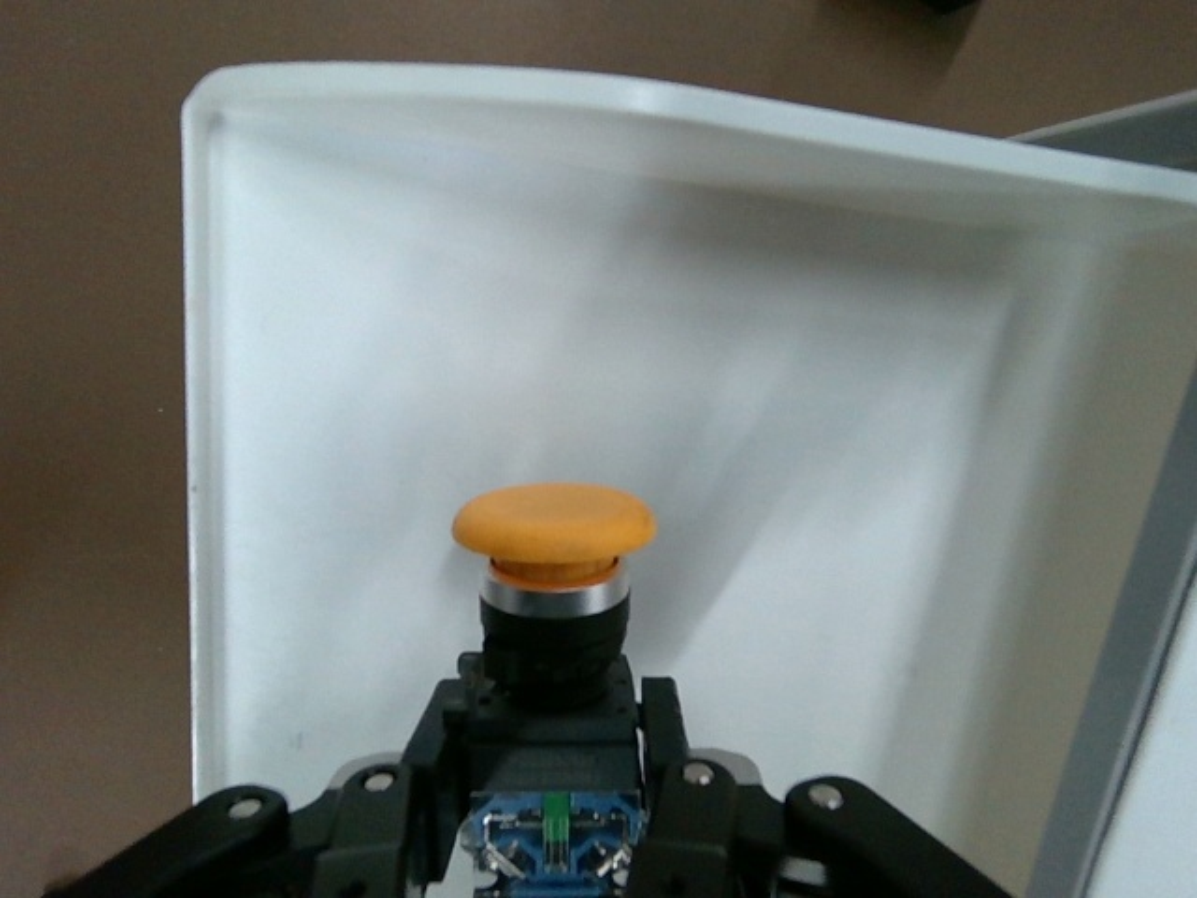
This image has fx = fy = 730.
the yellow cap overall length: 4 cm
the yellow cap depth (from camera): 14 cm
